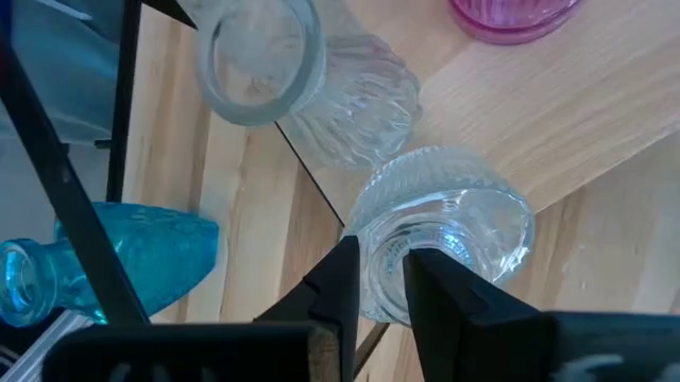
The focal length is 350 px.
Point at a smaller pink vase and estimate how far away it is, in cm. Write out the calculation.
Position in the image: (502, 21)
Opposite edges: (457, 22), (563, 22)
Size in the image = 563 − 457 = 106 px
Actual size ≈ 4.7 cm
Depth = focal length × actual size ÷ size in the image = 350 × 4.7 ÷ 106 = 15.5 cm
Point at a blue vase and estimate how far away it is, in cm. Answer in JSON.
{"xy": [164, 240], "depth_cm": 23.4}
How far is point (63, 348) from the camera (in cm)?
3.5
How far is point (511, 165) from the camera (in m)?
0.169
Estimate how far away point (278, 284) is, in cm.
27.1
